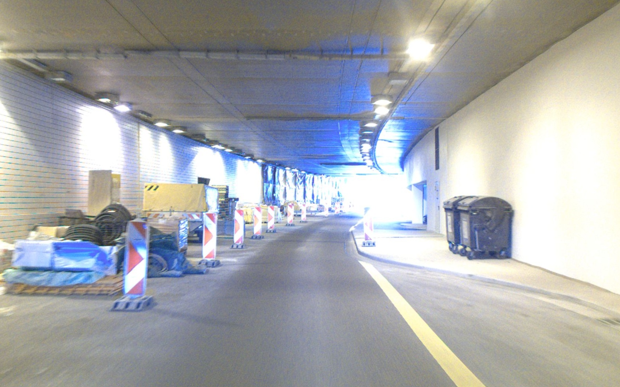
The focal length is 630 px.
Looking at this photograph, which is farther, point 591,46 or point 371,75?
point 371,75

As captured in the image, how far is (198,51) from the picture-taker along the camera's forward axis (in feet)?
43.2

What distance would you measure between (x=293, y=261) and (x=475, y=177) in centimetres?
672

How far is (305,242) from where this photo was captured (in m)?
23.2

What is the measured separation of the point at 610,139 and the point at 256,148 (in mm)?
29866

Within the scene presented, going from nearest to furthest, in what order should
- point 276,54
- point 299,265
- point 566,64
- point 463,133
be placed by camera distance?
point 566,64 → point 276,54 → point 299,265 → point 463,133

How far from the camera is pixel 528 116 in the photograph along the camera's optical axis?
561 inches

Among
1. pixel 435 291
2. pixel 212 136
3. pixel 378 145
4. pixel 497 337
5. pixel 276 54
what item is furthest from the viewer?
pixel 378 145

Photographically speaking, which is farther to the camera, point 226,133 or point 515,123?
point 226,133

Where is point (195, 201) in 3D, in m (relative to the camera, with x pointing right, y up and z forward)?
(-3.75, -0.24, 20.69)

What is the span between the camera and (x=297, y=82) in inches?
649

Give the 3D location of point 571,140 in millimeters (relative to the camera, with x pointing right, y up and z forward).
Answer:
(4846, 942, 11800)

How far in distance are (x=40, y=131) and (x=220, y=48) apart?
19.6 feet

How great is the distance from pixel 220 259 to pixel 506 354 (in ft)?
34.4

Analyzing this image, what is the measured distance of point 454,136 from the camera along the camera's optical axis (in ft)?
74.6

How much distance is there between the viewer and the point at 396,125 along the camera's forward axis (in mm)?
26245

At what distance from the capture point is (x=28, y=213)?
15.2m

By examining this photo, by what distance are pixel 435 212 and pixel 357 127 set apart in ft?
15.8

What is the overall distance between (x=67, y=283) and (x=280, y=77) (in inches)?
317

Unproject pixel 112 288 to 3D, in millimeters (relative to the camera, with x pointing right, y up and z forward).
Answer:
(-3097, -1425, 9880)

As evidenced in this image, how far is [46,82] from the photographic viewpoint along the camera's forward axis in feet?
52.7

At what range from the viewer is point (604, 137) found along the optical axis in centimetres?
1046

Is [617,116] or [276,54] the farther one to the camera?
[276,54]
